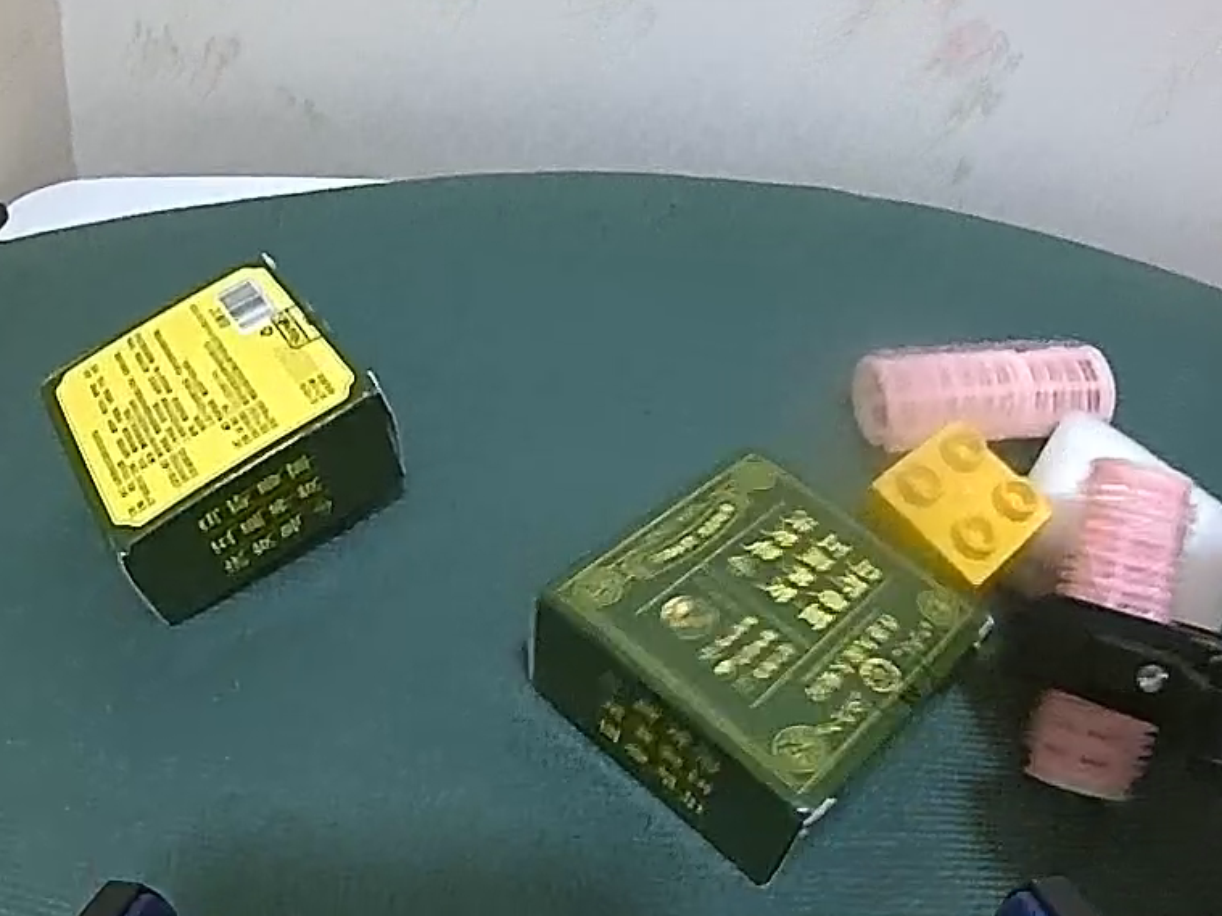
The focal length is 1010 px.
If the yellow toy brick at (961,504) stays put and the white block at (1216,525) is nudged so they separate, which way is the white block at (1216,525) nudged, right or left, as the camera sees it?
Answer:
right
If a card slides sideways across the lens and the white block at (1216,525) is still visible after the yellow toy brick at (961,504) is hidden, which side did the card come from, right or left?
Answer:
left
